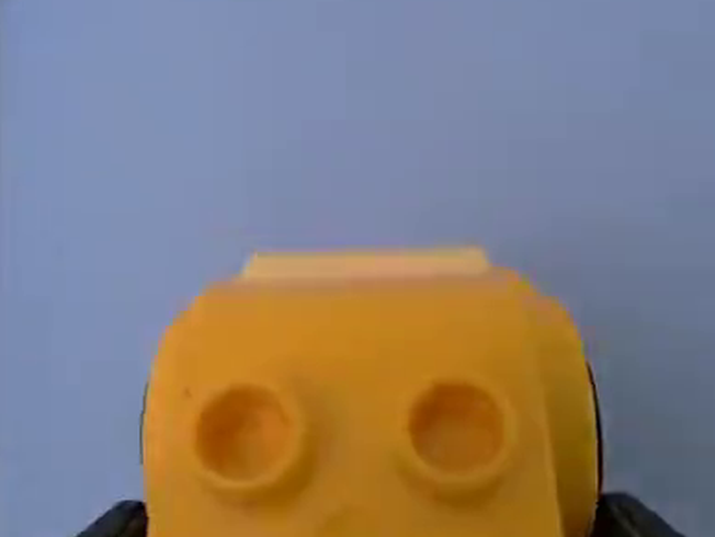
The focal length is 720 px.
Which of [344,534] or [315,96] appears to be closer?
[344,534]

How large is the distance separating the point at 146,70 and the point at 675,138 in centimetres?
11.8

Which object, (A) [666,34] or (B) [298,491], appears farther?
(A) [666,34]

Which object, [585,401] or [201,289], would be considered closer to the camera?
[585,401]

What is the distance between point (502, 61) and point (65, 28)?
10.3 centimetres

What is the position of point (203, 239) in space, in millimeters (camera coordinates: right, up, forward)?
(-32, 6, 153)

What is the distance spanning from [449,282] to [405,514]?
24mm

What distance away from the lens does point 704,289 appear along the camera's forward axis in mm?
135

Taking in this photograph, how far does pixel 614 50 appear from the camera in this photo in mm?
153

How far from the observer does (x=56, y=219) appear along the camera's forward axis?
6.26 inches

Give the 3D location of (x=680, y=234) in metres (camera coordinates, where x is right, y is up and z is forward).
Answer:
(0.063, 0.007, 0.139)

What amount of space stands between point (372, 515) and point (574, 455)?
25 mm

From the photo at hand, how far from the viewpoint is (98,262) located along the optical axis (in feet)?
0.507

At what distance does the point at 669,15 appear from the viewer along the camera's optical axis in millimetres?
154

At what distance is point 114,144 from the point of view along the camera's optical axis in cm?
16.3

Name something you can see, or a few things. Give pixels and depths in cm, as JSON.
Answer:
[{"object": "blue tray", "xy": [249, 45], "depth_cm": 16.6}]

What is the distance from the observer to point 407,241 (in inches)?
5.76

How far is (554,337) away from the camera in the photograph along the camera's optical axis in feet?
0.263
